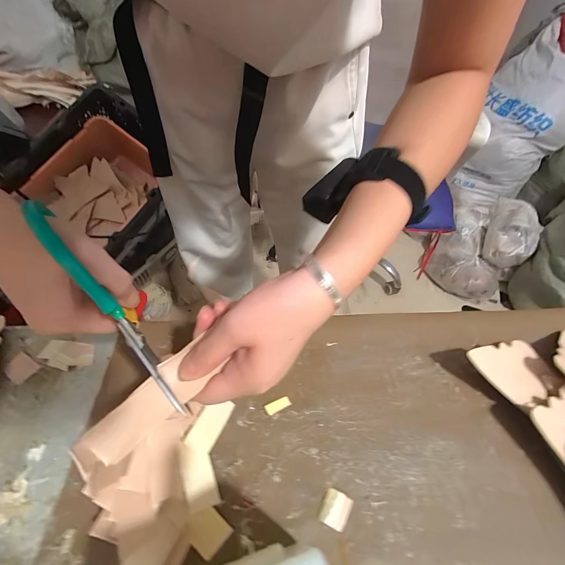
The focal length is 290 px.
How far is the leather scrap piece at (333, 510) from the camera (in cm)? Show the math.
Edges: (342, 492), (328, 527)
Physical size ≈ 2.9 cm
Apparent size = √((342 - 328)² + (527 - 492)²) = 38 px
Depth = focal length · physical size / apparent size = 290 · 2.9 / 38 = 22.1 cm
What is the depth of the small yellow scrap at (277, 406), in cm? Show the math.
Edges: (265, 412), (289, 399)
Physical size ≈ 2.5 cm
Apparent size = √((289 - 265)² + (412 - 399)²) = 27 px
Depth = focal length · physical size / apparent size = 290 · 2.5 / 27 = 26.9 cm
